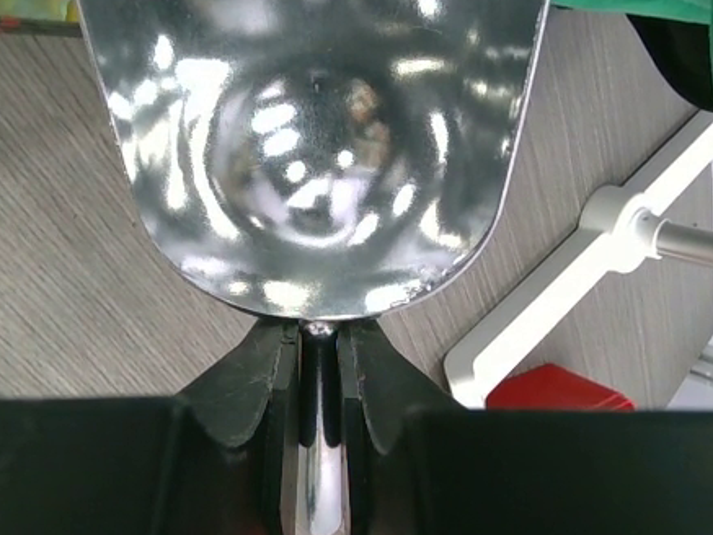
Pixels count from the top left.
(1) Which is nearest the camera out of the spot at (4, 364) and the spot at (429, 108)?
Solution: the spot at (429, 108)
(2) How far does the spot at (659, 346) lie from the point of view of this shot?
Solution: roughly 607 mm
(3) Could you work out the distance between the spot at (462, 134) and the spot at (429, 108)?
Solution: roughly 7 mm
